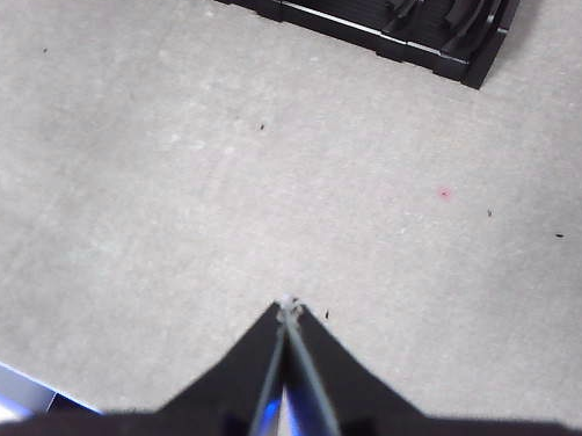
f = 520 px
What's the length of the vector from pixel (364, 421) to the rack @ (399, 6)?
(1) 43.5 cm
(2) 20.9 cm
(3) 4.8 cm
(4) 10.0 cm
1
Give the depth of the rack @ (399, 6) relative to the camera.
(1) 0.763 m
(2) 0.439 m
2
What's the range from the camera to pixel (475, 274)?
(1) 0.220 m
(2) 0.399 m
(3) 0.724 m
2
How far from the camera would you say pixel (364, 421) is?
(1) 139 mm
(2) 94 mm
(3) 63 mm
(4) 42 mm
3
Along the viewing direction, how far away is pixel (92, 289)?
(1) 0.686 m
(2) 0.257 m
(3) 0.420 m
3
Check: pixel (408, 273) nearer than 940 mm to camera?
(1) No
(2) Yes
2
